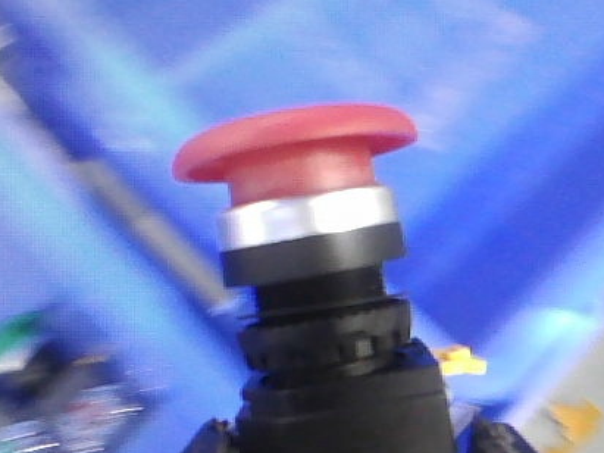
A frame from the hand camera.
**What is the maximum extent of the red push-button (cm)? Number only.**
4

